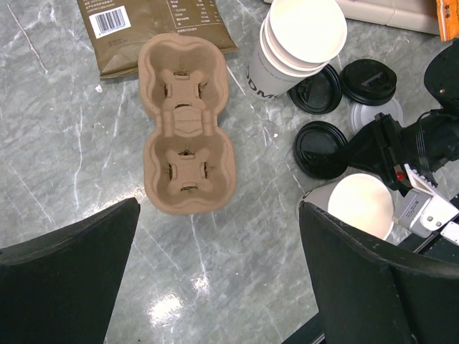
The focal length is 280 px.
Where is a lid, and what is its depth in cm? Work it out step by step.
Pixel: (368, 82)
Edge pixels: (341, 73), (394, 90)
Size in the image = √((394 - 341)² + (90 - 73)²) = 56 px
True size ≈ 8.5 cm
Depth = focal length · true size / size in the image = 280 · 8.5 / 56 = 42.5 cm
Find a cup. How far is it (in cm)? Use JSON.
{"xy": [357, 200], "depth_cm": 32.8}
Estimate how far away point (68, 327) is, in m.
0.09
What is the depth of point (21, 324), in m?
0.07
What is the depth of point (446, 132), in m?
0.27
